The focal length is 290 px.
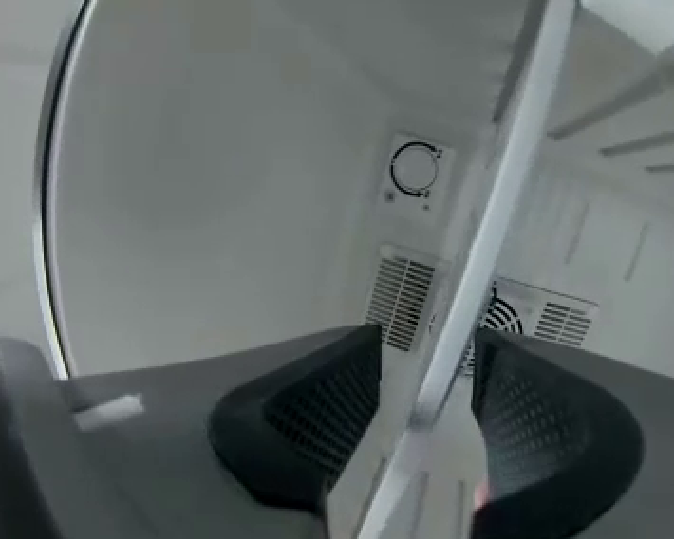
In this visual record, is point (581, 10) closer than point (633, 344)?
Yes

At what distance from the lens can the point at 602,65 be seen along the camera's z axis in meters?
0.048

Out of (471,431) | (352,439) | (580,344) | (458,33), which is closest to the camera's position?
(458,33)

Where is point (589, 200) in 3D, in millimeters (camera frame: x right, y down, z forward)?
(197, -47, 165)

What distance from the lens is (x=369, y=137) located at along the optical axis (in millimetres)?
230

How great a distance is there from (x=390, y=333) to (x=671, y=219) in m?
0.281

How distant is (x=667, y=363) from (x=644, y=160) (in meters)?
0.217

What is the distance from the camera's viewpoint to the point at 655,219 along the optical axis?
5.50 inches

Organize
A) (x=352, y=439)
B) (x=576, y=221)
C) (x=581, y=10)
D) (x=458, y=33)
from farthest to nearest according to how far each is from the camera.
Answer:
1. (x=576, y=221)
2. (x=352, y=439)
3. (x=458, y=33)
4. (x=581, y=10)

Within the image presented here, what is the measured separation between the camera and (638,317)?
0.168 metres

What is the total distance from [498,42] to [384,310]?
0.783 ft

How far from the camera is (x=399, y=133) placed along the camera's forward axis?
8.73 inches

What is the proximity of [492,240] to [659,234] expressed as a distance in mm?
246

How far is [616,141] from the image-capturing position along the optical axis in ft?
0.327

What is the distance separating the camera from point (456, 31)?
7.4 cm

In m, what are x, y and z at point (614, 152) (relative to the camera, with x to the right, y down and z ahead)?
(0.180, -0.070, 0.119)

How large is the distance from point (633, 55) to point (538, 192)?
0.545 feet

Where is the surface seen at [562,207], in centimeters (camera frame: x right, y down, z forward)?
(17.7, -4.2, 17.7)

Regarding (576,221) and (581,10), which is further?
(576,221)

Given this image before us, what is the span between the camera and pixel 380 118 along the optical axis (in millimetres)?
221

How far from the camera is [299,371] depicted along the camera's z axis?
0.077 m

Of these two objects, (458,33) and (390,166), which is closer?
(458,33)

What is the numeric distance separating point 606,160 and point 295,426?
245 mm
